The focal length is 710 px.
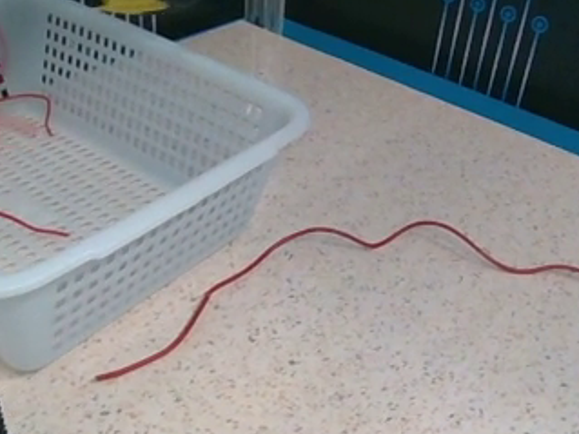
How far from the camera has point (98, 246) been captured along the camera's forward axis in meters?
0.357

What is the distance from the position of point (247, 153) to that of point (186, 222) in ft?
0.184

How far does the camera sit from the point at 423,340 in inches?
18.10

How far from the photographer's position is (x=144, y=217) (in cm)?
37.8

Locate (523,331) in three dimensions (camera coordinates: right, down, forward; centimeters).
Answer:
(15.7, 7.7, 47.0)

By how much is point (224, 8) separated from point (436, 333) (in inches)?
22.42

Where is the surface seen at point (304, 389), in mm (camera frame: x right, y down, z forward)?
(9, 101, 423)

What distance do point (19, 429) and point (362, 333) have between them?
207 mm

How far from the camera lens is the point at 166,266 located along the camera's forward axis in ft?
1.500

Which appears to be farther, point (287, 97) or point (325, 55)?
point (325, 55)

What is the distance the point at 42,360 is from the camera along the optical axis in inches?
16.18

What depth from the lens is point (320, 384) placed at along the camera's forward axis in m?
0.427

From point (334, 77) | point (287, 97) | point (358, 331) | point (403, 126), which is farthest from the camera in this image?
point (334, 77)

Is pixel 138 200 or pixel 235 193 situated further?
pixel 138 200

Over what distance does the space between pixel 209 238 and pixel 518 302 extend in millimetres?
220

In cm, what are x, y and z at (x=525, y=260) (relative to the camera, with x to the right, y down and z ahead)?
(18.0, 3.3, 53.1)

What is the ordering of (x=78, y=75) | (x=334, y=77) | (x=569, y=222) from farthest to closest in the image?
(x=334, y=77) > (x=78, y=75) > (x=569, y=222)

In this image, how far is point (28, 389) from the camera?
41.4 cm

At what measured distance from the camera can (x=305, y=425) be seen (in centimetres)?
40.3

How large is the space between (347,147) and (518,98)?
0.764 ft

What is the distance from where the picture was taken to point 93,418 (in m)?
0.400

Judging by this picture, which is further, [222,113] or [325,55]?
[325,55]

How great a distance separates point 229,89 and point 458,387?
0.260 meters
